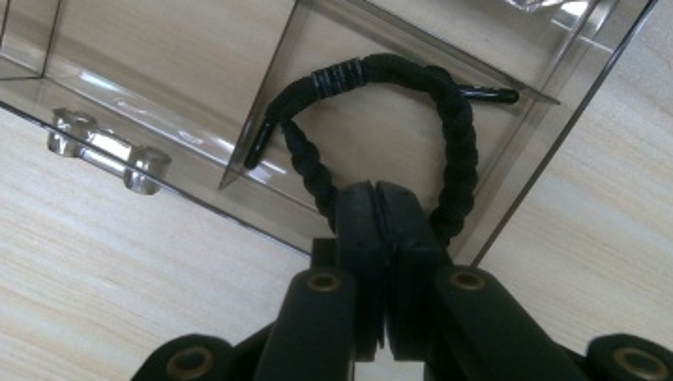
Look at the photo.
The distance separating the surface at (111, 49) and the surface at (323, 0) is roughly 6.9 centimetres.
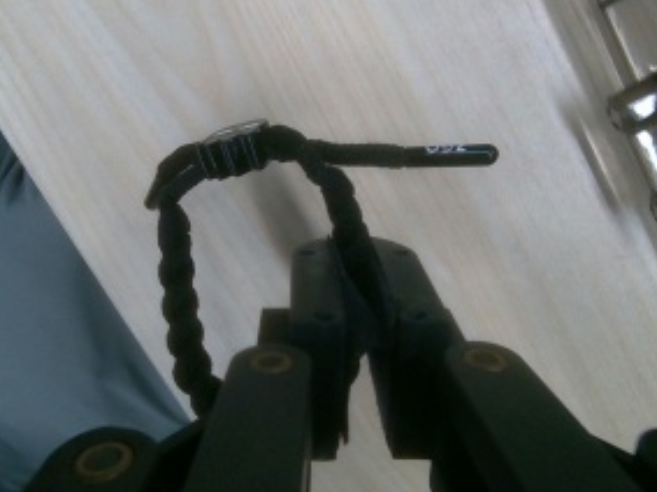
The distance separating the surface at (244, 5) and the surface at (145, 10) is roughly 2.7 centimetres.
